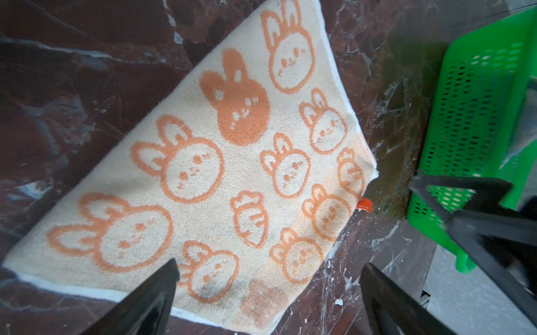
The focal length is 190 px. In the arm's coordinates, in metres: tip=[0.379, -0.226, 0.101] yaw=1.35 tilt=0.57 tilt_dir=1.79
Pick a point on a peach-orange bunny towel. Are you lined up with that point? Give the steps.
Peach-orange bunny towel: pixel (230, 186)
Going straight down, the gripper lands at: (218, 210)
Offset right in the picture ≈ 0.011 m
Offset up in the picture ≈ 0.019 m
Picture right, in the arm's axes = (cos(yaw), sin(yaw)) = (cos(1.35), sin(1.35)) = (0.219, 0.976)
Picture up, in the arm's axes = (-sin(yaw), cos(yaw)) = (-0.976, 0.219)
Move = offset right × picture right + offset up × picture up = 0.011 × (0.219, 0.976) + 0.019 × (-0.976, 0.219) = (-0.016, 0.015) m
Target = tip + move = (0.379, -0.226) + (-0.016, 0.015) = (0.363, -0.211) m
Distance to move = √((-0.016)² + 0.015²) = 0.022 m
Lined up (within 0.02 m)? 0.022 ≥ 0.02, so no
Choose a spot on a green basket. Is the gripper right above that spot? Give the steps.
Green basket: pixel (489, 64)
Going straight down, the gripper lands at: (218, 210)
Offset right in the picture ≈ 0.349 m
Offset up in the picture ≈ 0.136 m
Picture right, in the arm's axes = (cos(yaw), sin(yaw)) = (cos(1.35), sin(1.35)) = (0.219, 0.976)
Picture up, in the arm's axes = (-sin(yaw), cos(yaw)) = (-0.976, 0.219)
Move = offset right × picture right + offset up × picture up = 0.349 × (0.219, 0.976) + 0.136 × (-0.976, 0.219) = (-0.056, 0.370) m
Target = tip + move = (0.379, -0.226) + (-0.056, 0.370) = (0.323, 0.144) m
Distance to move = √((-0.056)² + 0.370²) = 0.374 m
Lined up (within 0.02 m)? 0.374 ≥ 0.02, so no
